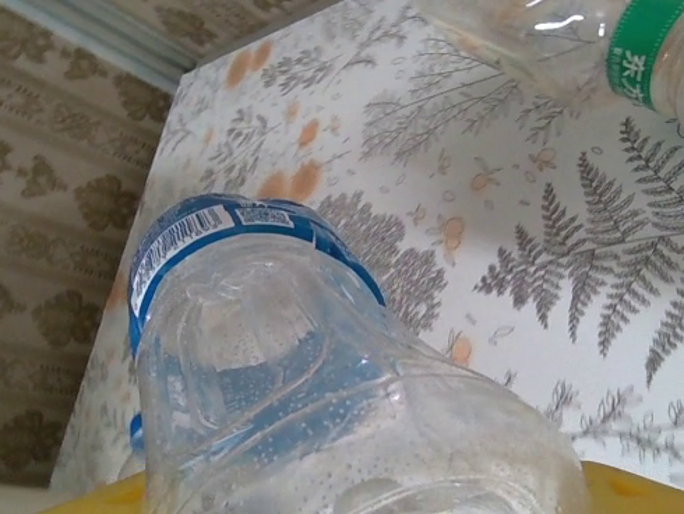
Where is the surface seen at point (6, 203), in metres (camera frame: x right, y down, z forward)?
(-0.357, -0.057, 0.596)

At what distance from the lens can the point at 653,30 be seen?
0.159 metres

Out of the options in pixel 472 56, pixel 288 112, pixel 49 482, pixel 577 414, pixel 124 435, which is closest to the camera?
pixel 577 414

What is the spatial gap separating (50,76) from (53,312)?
0.260 meters

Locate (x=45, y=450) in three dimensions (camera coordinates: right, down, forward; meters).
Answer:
(-0.343, 0.224, 0.629)

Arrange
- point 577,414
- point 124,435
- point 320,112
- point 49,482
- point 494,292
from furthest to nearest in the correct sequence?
point 49,482
point 124,435
point 320,112
point 494,292
point 577,414

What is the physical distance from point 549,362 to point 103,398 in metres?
0.458

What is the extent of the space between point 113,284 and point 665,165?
1.806 ft

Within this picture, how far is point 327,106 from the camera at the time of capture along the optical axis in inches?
14.94

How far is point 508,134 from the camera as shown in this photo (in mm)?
252

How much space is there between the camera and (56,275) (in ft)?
2.060

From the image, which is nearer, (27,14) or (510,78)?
(510,78)

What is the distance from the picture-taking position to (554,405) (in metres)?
0.195

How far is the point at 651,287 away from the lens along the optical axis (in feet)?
0.600

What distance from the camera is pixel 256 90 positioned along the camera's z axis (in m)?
0.476

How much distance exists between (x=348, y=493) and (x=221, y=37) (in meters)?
0.617

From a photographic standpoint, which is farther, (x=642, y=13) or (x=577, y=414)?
(x=577, y=414)

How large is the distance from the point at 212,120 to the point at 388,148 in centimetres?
26.6

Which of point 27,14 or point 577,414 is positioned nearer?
point 577,414

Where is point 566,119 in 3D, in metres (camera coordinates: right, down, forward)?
(0.096, -0.059, 0.231)

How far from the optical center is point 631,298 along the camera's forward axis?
18.6 centimetres

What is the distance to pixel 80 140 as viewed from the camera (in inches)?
25.05

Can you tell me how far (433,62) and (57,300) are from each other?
51.8cm
